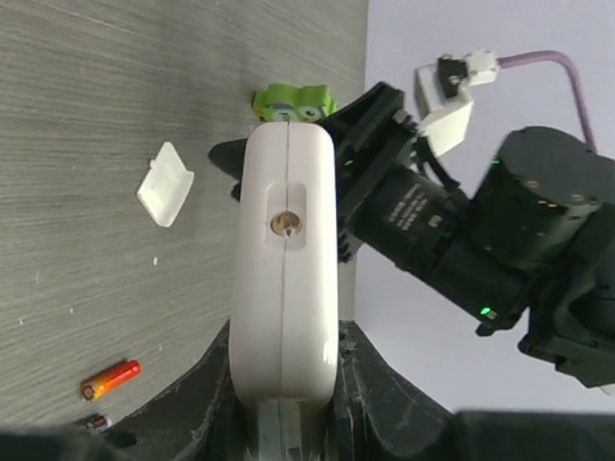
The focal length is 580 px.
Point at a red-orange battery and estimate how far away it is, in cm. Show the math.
Pixel: (124, 372)
Endpoints: (83, 394), (140, 365)
Span in the image = √((140 − 83)² + (394 − 365)²) = 64 px
Physical span ≈ 4.0 cm
Distance from the camera = focal length × physical span ÷ span in the image = 580 × 4.0 ÷ 64 = 36.2 cm
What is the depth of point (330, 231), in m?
0.100
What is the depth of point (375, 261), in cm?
90.5
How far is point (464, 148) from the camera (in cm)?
83.4
